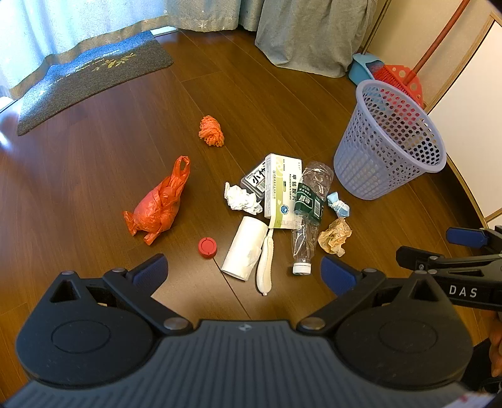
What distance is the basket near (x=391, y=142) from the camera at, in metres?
Approximately 0.301 m.
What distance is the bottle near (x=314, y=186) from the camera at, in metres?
Approximately 0.417 m.
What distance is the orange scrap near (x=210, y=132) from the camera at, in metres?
Approximately 0.450 m.
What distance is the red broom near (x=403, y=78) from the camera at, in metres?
Approximately 0.612 m.
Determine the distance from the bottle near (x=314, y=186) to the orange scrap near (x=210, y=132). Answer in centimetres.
Approximately 22.9 cm.
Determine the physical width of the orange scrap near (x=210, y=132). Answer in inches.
Approximately 1.8 in.
